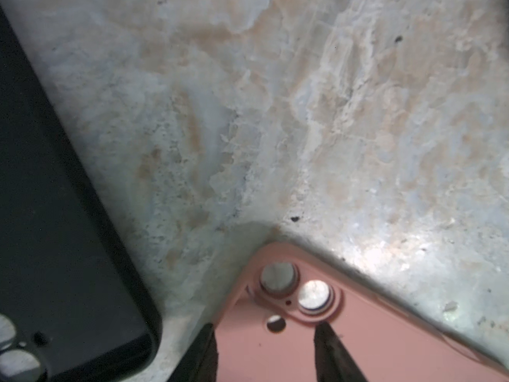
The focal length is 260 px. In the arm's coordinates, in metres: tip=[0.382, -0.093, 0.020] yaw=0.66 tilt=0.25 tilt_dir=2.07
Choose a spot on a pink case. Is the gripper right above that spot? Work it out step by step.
Pink case: pixel (360, 347)
Spot straight below the gripper: (259, 315)
Gap right in the picture ~ 0.044 m
Gap up in the picture ~ -0.019 m
Picture right, in the arm's axes = (cos(yaw), sin(yaw)) = (cos(0.66), sin(0.66)) = (0.790, 0.613)
Picture up, in the arm's axes = (-sin(yaw), cos(yaw)) = (-0.613, 0.790)
Move = gap right * picture right + gap up * picture up = 0.044 * (0.790, 0.613) + (-0.019) * (-0.613, 0.790) = (0.046, 0.012) m
Target = tip + move = (0.382, -0.093) + (0.046, 0.012) = (0.428, -0.081) m
Distance to move = sqrt(0.046**2 + 0.012**2) = 0.048 m
Lined up (within 0.02 m)? 0.048 >= 0.02, so no
